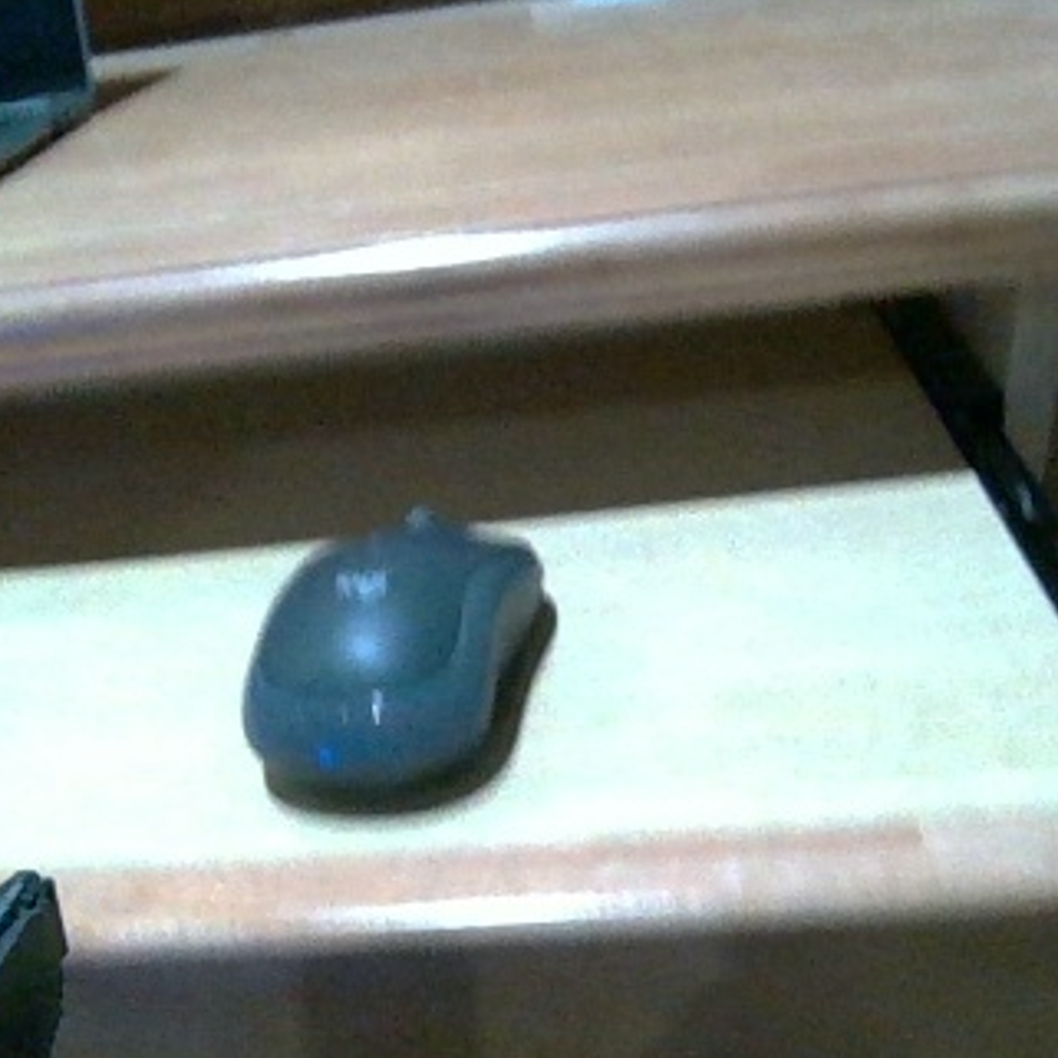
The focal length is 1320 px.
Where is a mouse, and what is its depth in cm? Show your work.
Position in the image: (393, 634)
Endpoints: (271, 607), (498, 712)
Size in pixels = √((498 - 271)² + (712 - 607)²) = 250 px
Real size ≈ 5.4 cm
Distance = focal length · real size / size in pixels = 1320 · 5.4 / 250 = 28.5 cm
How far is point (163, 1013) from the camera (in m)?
0.233
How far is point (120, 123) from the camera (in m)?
0.555
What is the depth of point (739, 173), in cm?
34.9
